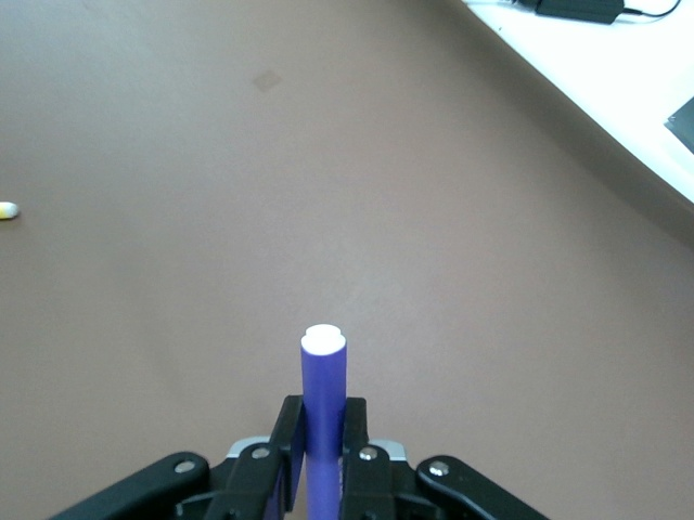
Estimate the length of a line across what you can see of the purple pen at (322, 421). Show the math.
True size ≈ 1.2 cm
Edge pixels: (307, 421), (343, 421)
Apparent size = 343 − 307 = 36 px
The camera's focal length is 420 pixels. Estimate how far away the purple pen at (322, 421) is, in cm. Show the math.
Distance = focal length × true size / apparent size = 420 × 1.2 / 36 = 14.0 cm
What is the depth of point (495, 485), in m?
0.103
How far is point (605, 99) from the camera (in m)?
0.508
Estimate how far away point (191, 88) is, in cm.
48.0
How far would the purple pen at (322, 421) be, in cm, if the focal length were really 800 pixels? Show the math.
Distance = focal length × true size / apparent size = 800 × 1.2 / 36 = 26.7 cm
